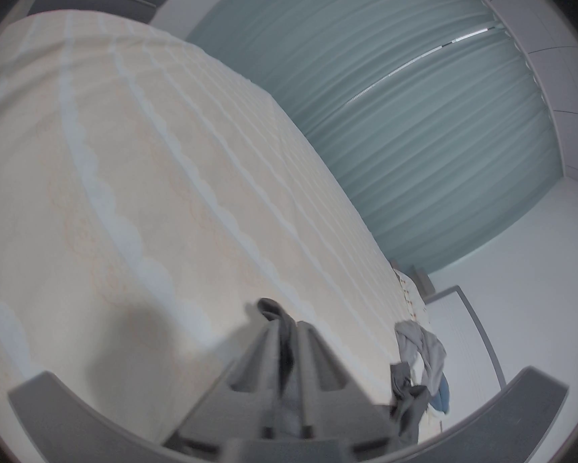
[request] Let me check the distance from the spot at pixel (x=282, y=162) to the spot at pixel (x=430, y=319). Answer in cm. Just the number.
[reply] 157
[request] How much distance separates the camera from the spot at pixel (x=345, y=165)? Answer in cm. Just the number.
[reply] 123
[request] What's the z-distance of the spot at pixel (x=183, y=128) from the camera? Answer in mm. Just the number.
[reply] 143
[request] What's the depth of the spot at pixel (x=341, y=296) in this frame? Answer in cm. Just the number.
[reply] 24
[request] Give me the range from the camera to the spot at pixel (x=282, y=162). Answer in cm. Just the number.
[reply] 33
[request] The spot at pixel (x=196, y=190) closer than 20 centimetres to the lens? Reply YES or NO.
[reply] YES
